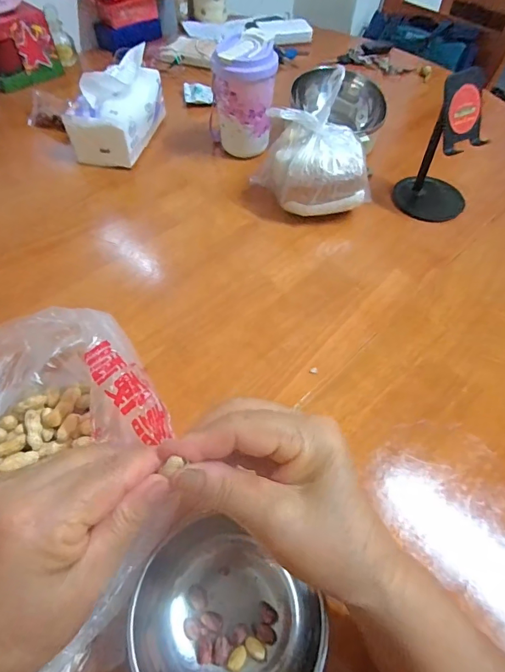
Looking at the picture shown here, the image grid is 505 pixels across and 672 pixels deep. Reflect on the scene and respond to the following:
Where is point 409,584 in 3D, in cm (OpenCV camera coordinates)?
(7.9, 12.5, 20.4)

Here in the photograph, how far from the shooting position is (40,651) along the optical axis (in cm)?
17.9

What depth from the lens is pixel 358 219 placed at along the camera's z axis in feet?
1.803

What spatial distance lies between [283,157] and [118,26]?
2.170ft

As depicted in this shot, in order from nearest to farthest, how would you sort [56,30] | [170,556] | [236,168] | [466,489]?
[170,556] < [466,489] < [236,168] < [56,30]

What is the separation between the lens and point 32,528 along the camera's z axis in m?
0.170

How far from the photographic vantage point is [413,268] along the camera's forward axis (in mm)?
493

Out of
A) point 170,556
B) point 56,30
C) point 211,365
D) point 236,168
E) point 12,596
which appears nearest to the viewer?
point 12,596

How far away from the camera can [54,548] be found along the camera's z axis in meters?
0.174

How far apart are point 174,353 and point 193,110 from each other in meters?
0.534

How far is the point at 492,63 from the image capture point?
1.014 metres

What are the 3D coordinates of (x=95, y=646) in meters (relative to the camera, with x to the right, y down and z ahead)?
(-0.105, 0.207, 0.269)

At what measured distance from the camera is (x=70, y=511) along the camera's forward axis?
17.7cm

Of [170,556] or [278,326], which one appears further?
[278,326]

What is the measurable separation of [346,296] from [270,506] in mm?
317

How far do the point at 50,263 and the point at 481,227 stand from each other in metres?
0.555

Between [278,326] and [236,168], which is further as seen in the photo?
[236,168]

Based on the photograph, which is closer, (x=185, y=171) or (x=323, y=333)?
(x=323, y=333)

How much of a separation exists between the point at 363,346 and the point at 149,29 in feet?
3.076

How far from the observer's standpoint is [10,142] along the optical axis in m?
0.720

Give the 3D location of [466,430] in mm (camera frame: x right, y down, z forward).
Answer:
(197, 87, 373)

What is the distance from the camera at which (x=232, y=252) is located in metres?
0.511

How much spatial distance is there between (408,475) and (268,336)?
7.37 inches
